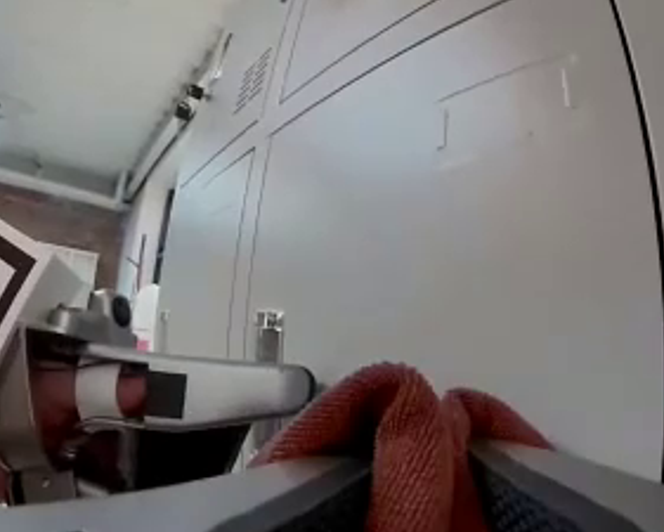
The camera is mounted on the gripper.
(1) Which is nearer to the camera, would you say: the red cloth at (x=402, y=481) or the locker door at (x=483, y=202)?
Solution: The red cloth
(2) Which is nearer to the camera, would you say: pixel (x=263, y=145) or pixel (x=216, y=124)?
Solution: Pixel (x=263, y=145)
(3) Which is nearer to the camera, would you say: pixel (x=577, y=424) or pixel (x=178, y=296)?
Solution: Pixel (x=577, y=424)
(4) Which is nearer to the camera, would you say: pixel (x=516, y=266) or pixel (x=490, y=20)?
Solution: Pixel (x=516, y=266)
